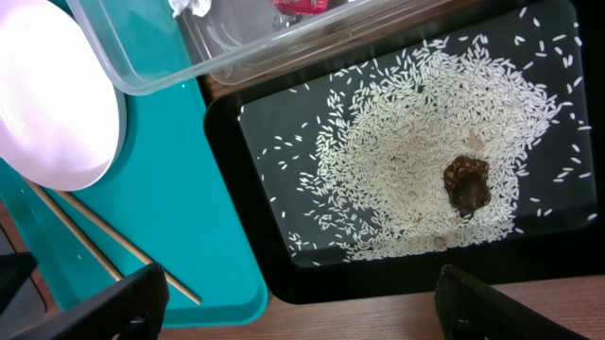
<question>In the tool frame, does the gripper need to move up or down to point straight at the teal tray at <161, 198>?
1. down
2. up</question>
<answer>1. down</answer>
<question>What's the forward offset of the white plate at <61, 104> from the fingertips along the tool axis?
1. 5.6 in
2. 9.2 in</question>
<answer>2. 9.2 in</answer>
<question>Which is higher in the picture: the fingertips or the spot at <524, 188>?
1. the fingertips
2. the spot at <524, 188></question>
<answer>2. the spot at <524, 188></answer>
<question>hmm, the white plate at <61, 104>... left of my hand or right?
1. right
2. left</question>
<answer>2. left</answer>
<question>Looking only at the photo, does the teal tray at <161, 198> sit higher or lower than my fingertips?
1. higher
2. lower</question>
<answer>1. higher</answer>
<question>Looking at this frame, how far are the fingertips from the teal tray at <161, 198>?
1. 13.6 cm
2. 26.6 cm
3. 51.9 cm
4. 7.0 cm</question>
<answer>2. 26.6 cm</answer>
